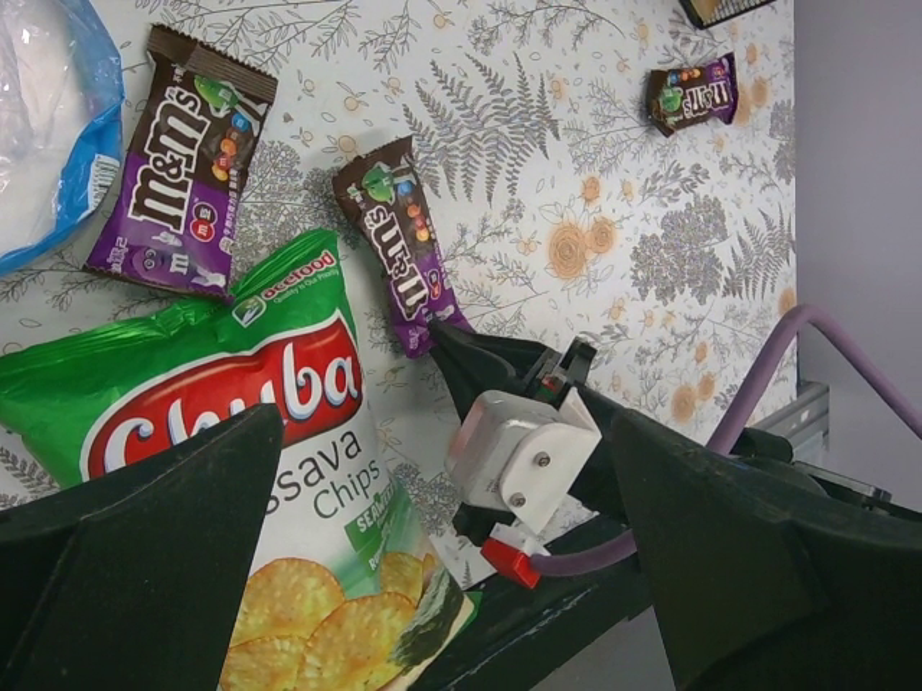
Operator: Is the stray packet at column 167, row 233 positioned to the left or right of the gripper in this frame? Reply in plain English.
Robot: Relative to my fingers, the stray packet at column 167, row 233 is on my left.
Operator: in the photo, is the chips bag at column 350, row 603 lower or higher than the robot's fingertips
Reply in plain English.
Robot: The chips bag at column 350, row 603 is lower in the photo.
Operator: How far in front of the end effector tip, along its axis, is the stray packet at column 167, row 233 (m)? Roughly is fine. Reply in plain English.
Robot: The stray packet at column 167, row 233 lies ahead of the gripper tips, along the gripper axis, by 0.12 m.
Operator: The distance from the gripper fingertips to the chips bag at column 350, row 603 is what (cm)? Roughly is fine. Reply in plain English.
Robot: Distance from the claw tips to the chips bag at column 350, row 603 is estimated at 16 cm.
